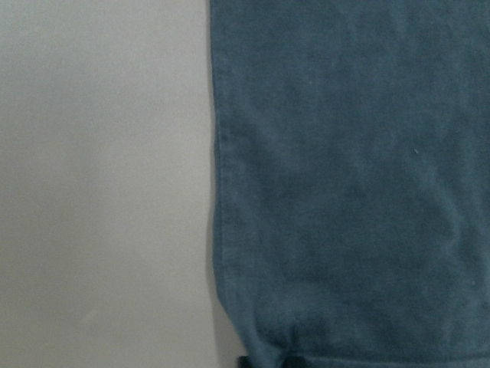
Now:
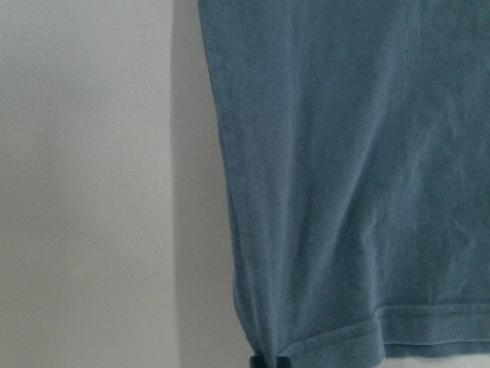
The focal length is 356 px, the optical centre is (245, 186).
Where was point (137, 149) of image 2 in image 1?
[162, 157]
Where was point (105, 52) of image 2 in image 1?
[119, 40]
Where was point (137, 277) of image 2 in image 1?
[167, 319]
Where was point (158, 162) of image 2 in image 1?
[188, 173]
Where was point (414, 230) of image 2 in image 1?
out of view
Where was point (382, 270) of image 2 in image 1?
[481, 303]
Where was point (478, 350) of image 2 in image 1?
out of view
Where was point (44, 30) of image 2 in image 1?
[46, 17]
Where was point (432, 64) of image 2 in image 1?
out of view
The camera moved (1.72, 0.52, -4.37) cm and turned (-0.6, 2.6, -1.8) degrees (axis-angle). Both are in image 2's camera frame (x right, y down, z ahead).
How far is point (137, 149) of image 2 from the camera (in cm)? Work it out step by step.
In image 1: (162, 157)
Lens distortion: small
With the camera's turn undone = (162, 157) rotated by (0.6, -2.6, 1.8) degrees = (146, 150)
Parallax in x = 146 - 137 = 9 px, too small to triangulate
Estimated depth ≈ 21.0 cm
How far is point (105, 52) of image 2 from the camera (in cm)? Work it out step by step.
In image 1: (119, 40)
Lens distortion: small
With the camera's turn undone = (119, 40) rotated by (0.6, -2.6, 1.8) degrees = (105, 29)
Parallax in y = 29 - 52 = -23 px
Pixels from centre = 29 - 186 = -157 px
Depth = (focal length × move down - pixels from centre × move ahead) / parallax = (356 × 0.52 - (-157) × (-4.37)) / (-23) = (185.12 - 686.09) / (-23) = -500.97 / (-23) = 21.8 cm
